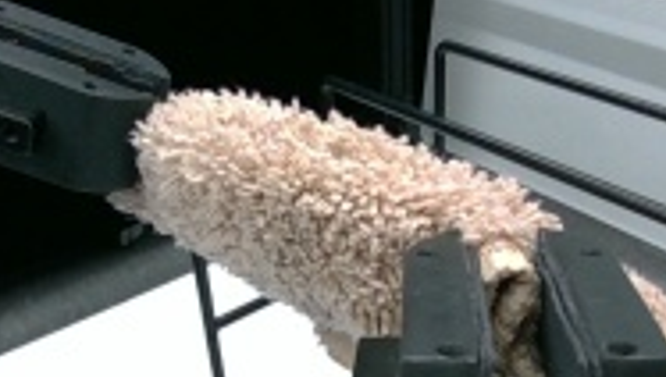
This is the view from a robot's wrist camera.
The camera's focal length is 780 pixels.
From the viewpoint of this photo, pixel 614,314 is 0.3 ft away.
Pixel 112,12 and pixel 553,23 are 2.8 ft apart.
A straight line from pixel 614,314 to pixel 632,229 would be 5.3 ft long.
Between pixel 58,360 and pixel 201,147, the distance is 1.4 ft.
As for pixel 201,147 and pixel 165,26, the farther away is pixel 165,26.
